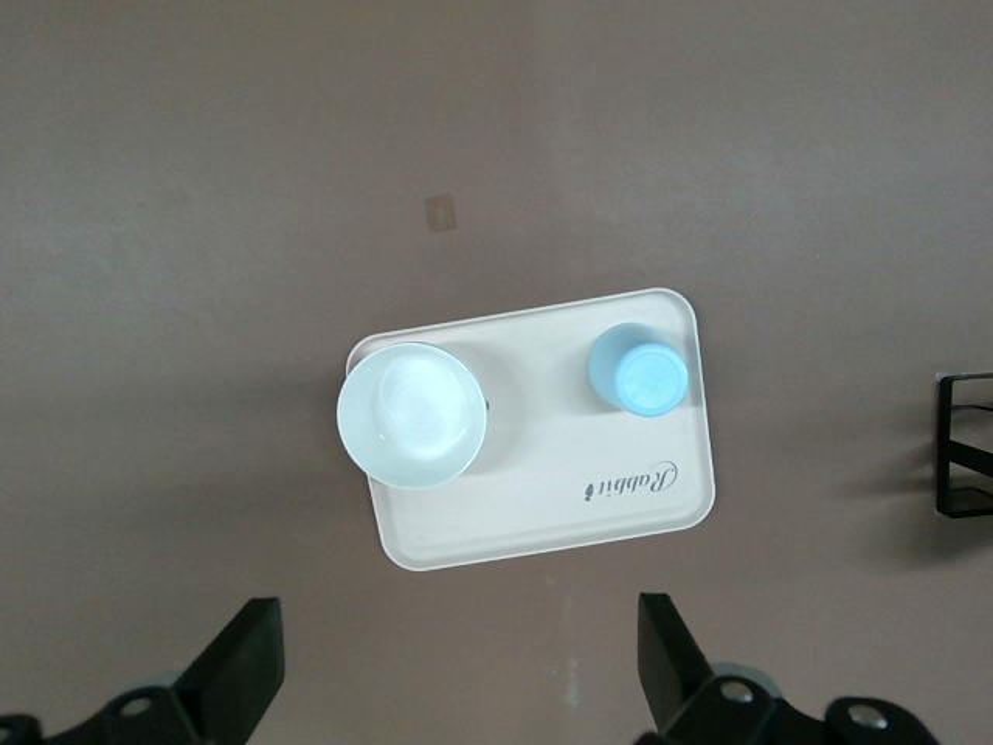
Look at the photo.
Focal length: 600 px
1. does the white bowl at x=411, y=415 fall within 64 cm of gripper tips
Yes.
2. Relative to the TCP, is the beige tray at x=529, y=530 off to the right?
Yes.
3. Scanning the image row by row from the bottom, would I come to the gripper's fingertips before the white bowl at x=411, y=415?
Yes.
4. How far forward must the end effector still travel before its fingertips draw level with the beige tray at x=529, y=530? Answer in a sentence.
Moving straight along its axis, the tool tip reaches the level of the beige tray at x=529, y=530 after 0.382 m.
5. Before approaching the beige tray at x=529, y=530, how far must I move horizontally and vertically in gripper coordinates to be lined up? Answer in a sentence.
It's 0.036 m right and 0.111 m down in the gripper's frame.
